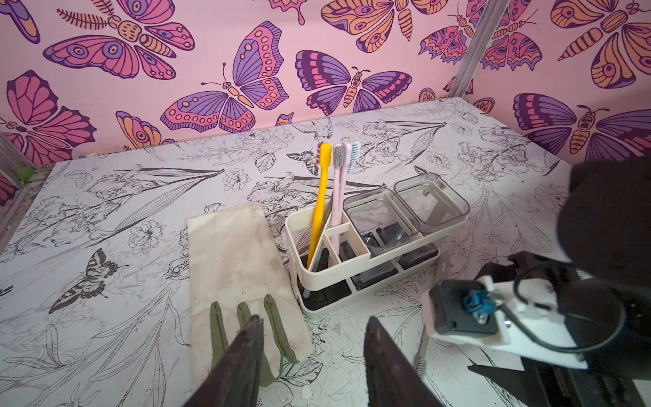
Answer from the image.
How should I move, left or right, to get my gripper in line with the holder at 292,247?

left

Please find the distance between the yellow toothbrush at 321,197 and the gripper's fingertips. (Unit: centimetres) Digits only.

17.5

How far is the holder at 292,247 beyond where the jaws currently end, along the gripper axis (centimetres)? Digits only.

12.9

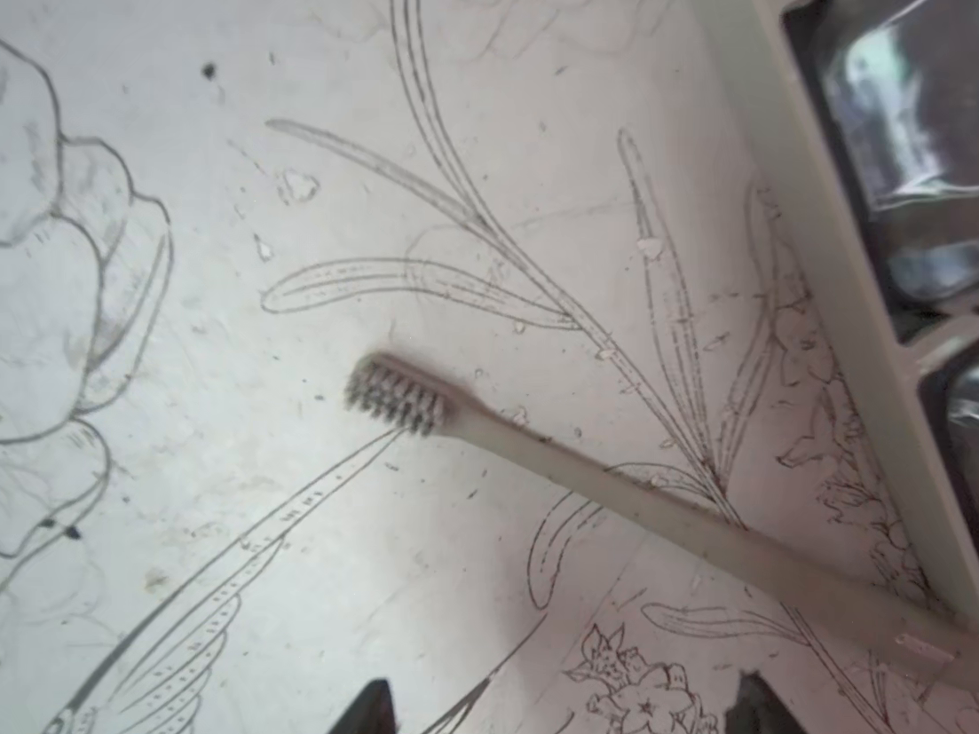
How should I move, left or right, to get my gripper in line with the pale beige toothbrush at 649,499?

right

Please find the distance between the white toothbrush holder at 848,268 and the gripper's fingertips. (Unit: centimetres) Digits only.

9.9

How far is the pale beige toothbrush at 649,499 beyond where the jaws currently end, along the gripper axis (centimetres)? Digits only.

5.0

